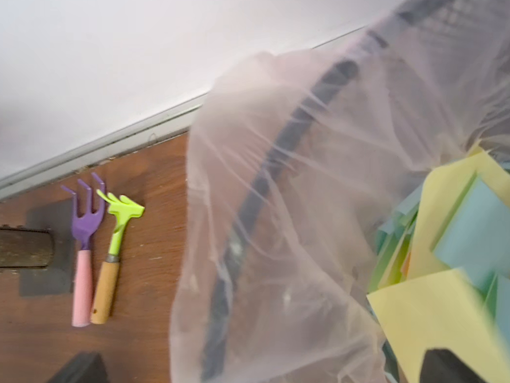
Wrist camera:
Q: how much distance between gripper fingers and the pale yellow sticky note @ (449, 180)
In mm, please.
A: 145 millimetres.
